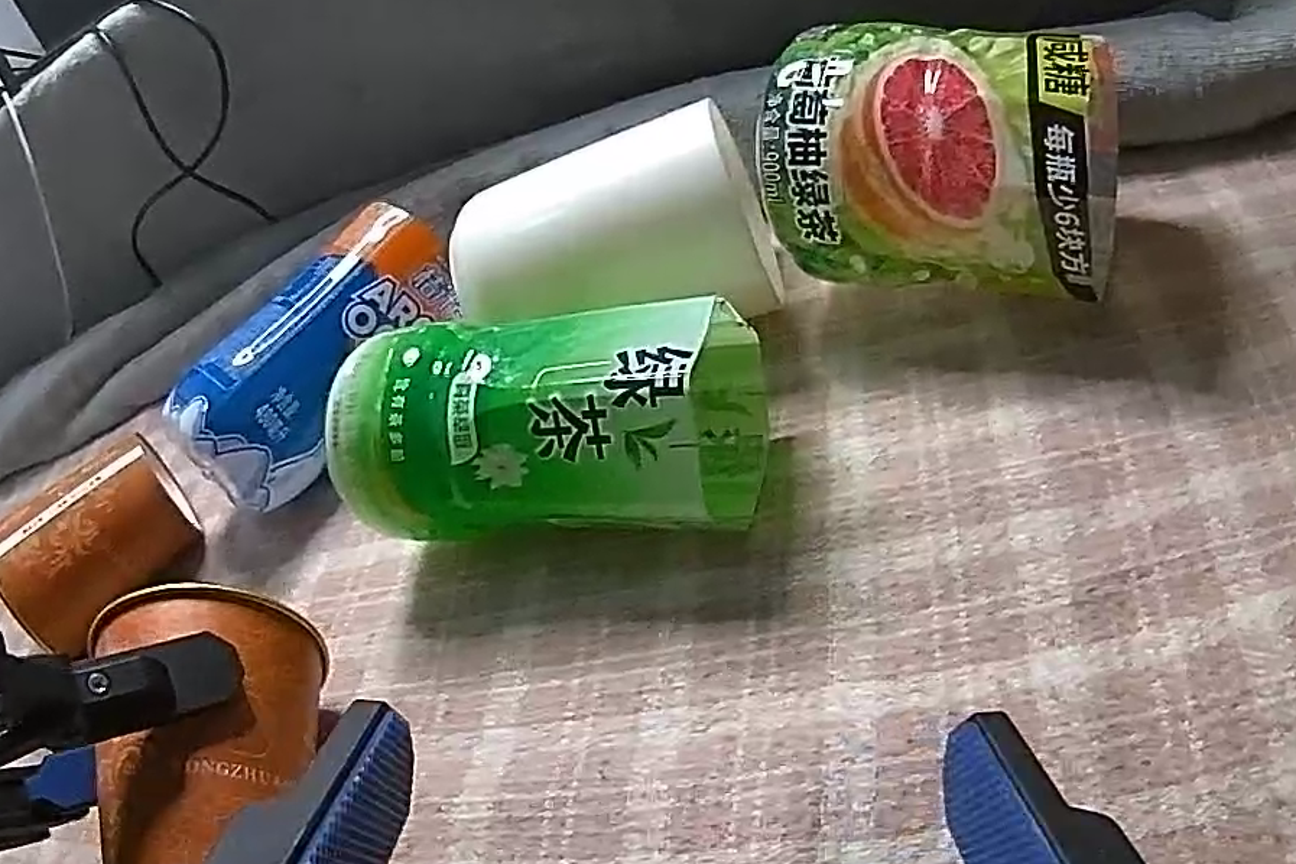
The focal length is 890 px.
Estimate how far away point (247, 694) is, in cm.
19.8
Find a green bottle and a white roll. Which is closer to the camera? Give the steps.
Green bottle: at (620, 415), depth ≈ 20.9 cm
White roll: at (652, 213), depth ≈ 25.0 cm
Compare the depths: 20.9 < 25.0
Answer: green bottle
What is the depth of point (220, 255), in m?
0.418
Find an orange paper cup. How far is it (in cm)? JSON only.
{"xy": [171, 786], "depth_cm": 17.9}
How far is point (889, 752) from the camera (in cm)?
18.1
